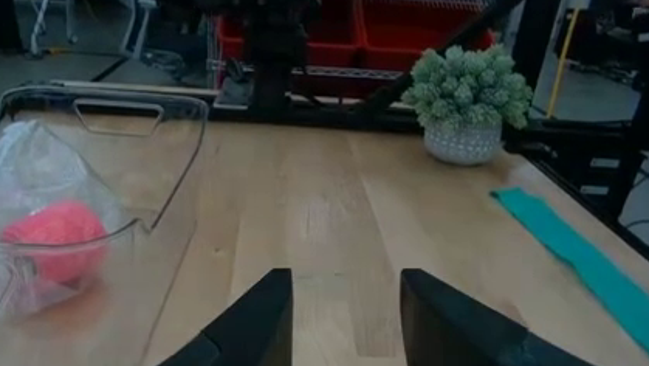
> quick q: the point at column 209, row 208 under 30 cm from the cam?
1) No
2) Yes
1) No
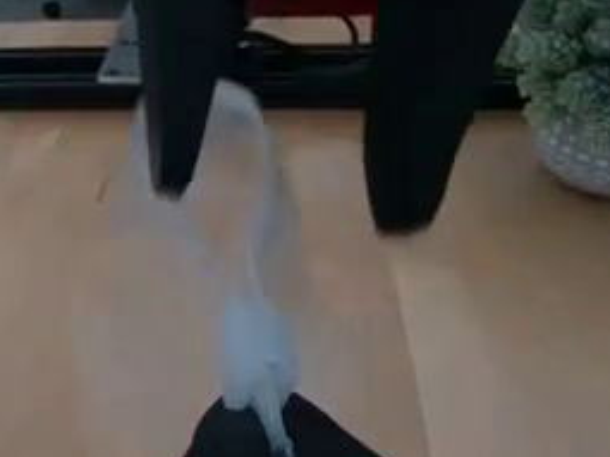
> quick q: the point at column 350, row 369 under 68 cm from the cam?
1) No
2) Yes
2) Yes
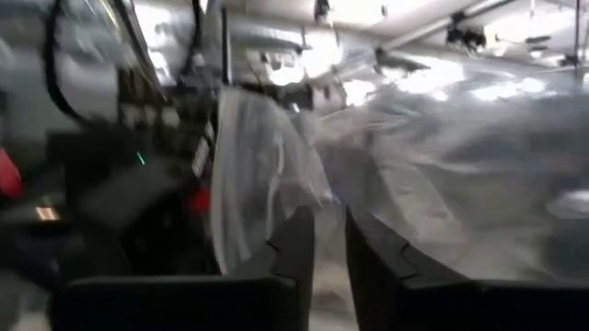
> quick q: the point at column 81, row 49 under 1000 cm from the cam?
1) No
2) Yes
2) Yes
